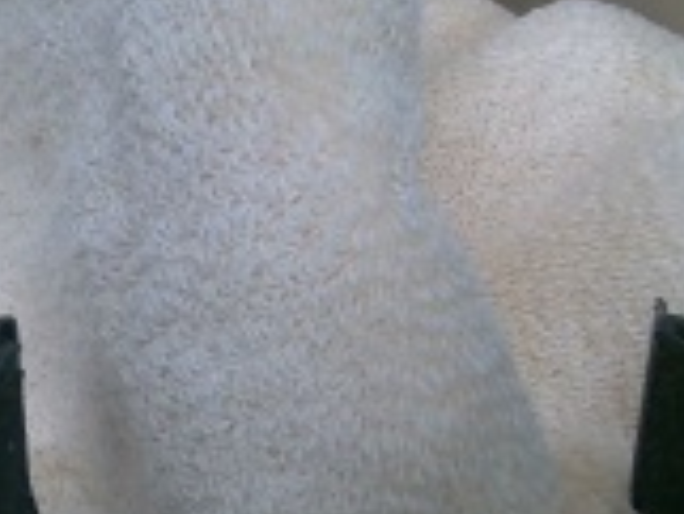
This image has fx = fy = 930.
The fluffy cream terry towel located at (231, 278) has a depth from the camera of 3.8 inches.
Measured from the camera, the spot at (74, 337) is 4.5 inches away.
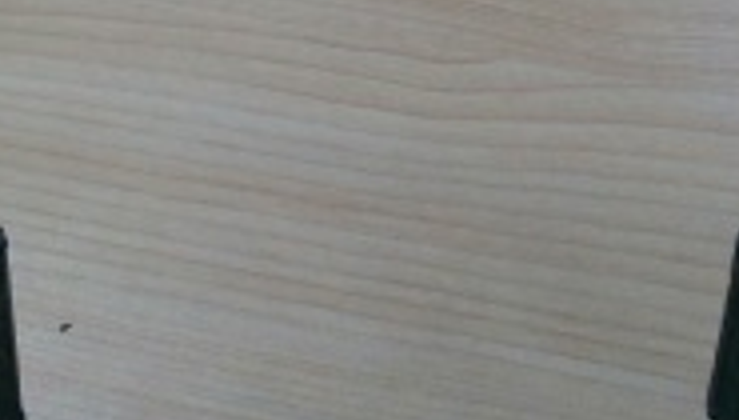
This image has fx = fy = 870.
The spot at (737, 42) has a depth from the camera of 8.3 inches.
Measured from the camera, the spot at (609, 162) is 7.4 inches away.
